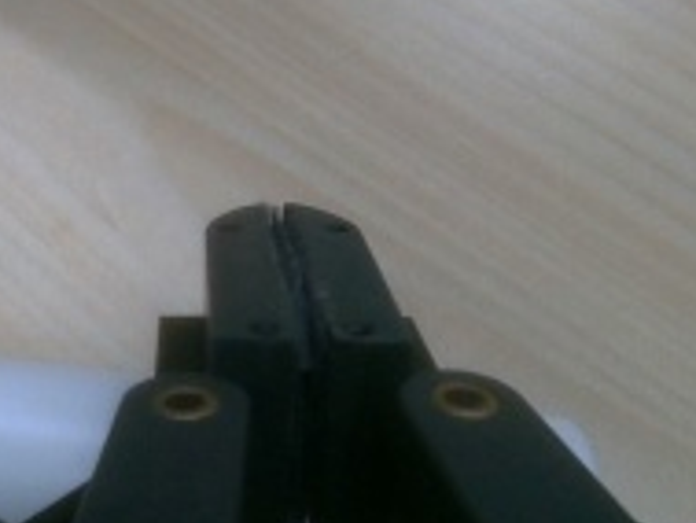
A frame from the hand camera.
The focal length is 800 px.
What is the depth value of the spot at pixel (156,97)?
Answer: 14.8 cm.
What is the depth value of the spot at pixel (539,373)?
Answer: 14.5 cm.
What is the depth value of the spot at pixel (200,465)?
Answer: 6.3 cm.
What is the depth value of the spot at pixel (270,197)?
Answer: 14.6 cm.
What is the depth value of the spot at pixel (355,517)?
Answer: 8.0 cm.
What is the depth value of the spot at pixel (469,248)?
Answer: 15.1 cm.
